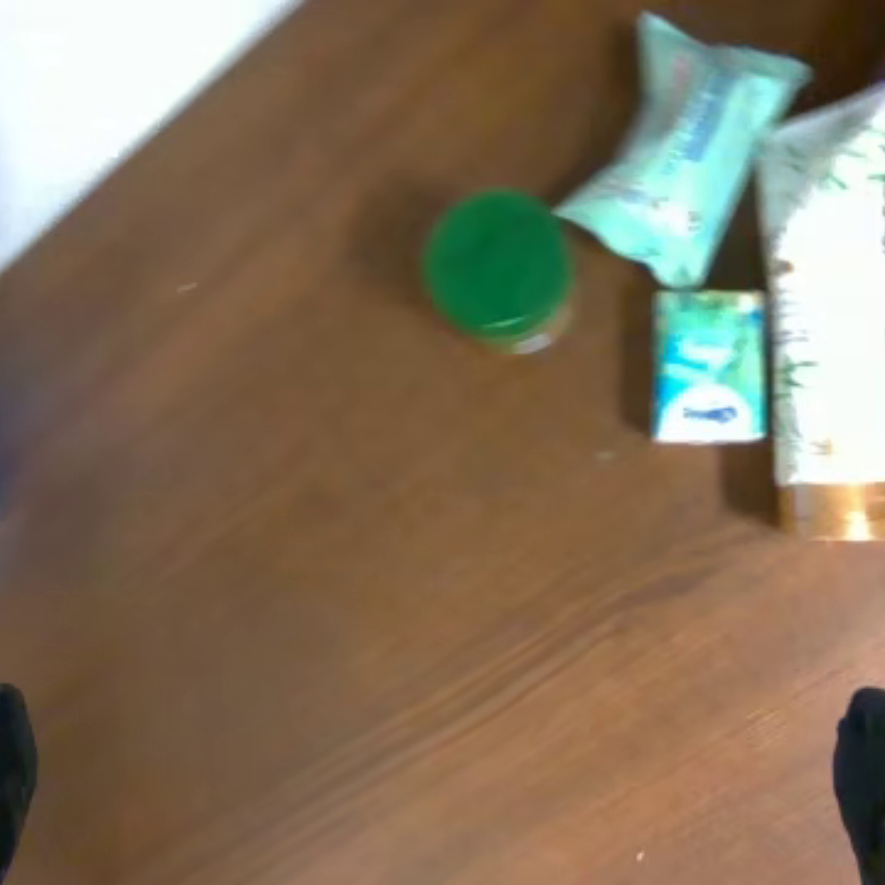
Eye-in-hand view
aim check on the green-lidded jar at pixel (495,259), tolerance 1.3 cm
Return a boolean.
false

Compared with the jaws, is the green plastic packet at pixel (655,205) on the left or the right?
right

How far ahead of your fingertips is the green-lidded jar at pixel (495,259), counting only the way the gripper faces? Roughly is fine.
30 cm

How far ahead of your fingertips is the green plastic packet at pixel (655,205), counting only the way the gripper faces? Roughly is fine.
34 cm

